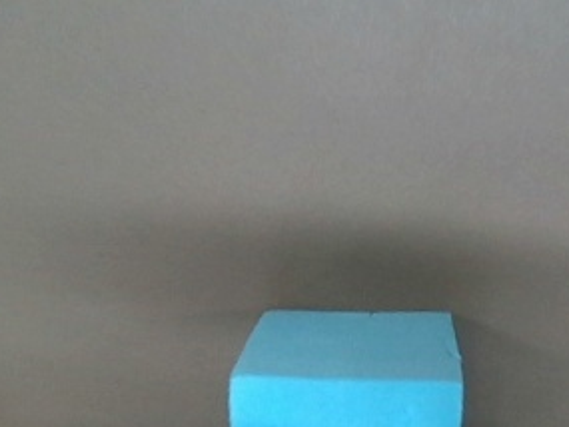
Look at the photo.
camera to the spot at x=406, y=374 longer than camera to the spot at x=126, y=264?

no

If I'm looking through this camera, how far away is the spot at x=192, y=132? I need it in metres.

about 0.253 m

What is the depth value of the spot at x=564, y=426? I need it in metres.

about 0.250 m

